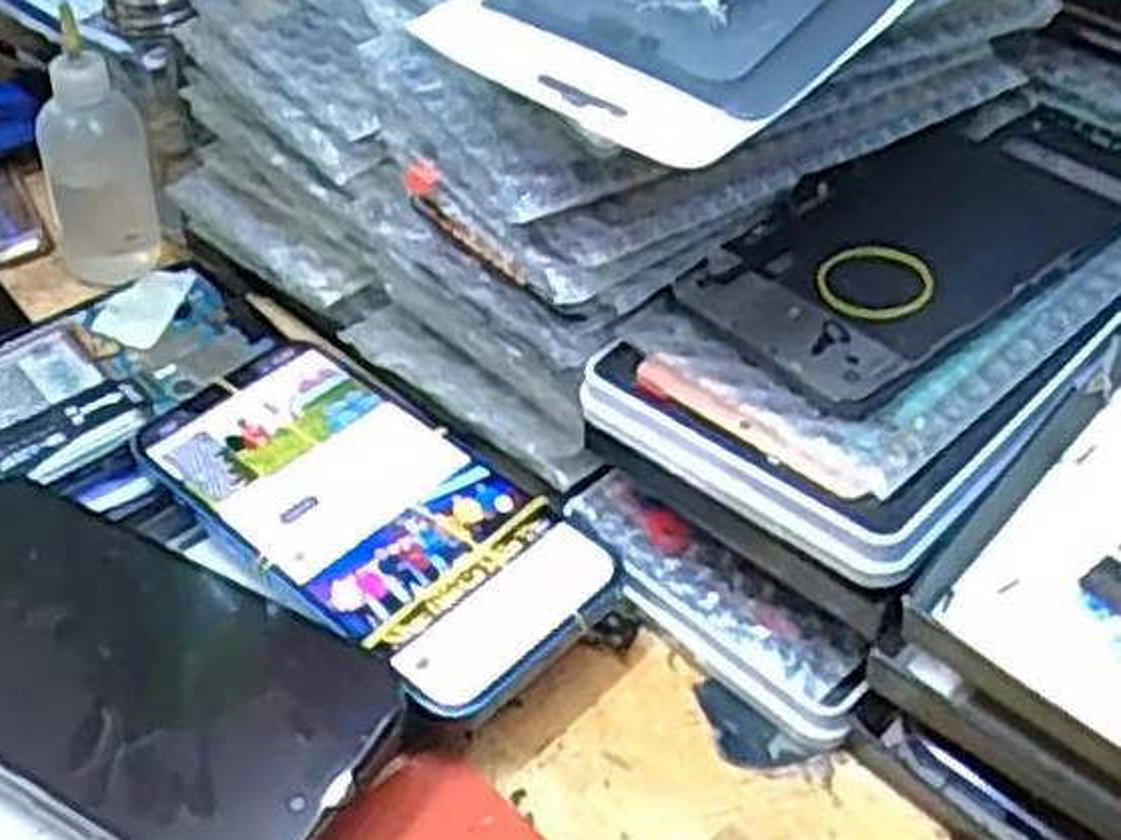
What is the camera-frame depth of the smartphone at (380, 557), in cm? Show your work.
Opposite edges: (207, 388), (549, 656)
Physical span across the line of sight ~ 12.4 cm
Span in the image = sqrt((549 - 207)**2 + (656 - 388)**2) = 434 px
Focal length ~ 1370 px
Depth = focal length * physical span / span in the image = 1370 * 12.4 / 434 = 39.1 cm
